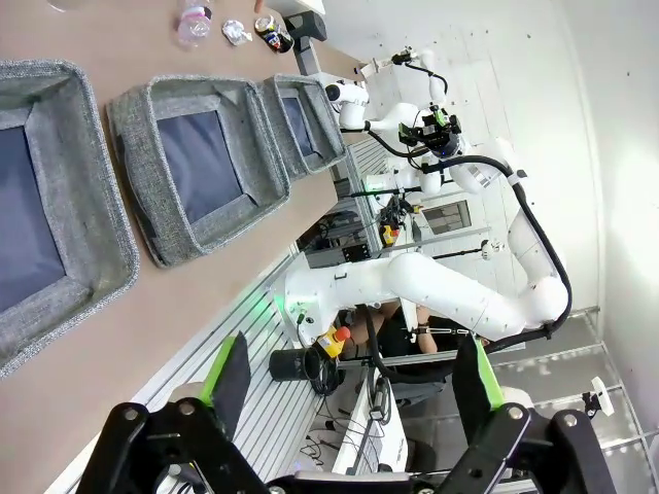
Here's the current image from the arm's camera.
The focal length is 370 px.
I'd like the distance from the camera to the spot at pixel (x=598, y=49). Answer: 7.1 feet
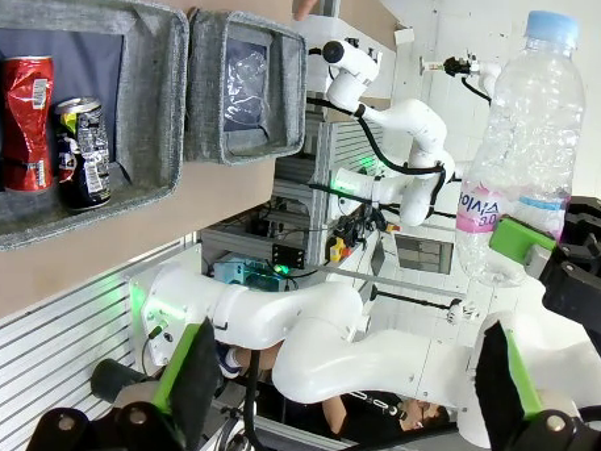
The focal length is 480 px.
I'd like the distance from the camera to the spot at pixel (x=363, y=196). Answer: 6.5 feet
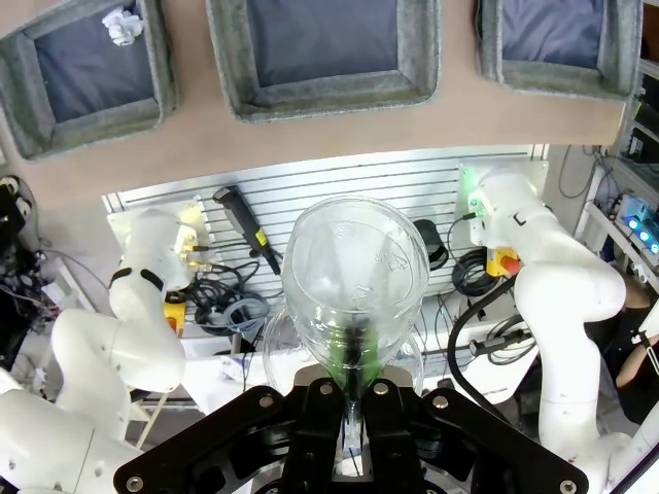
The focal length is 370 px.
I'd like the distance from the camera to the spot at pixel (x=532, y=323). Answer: 1.9 feet
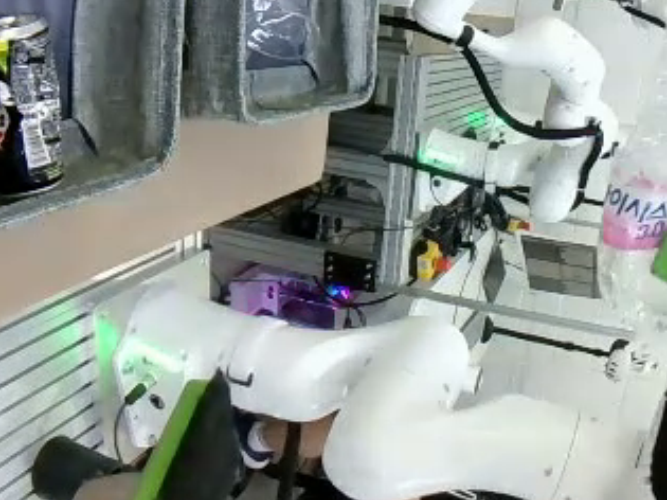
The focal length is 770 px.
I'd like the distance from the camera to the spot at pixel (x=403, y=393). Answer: 2.6 feet
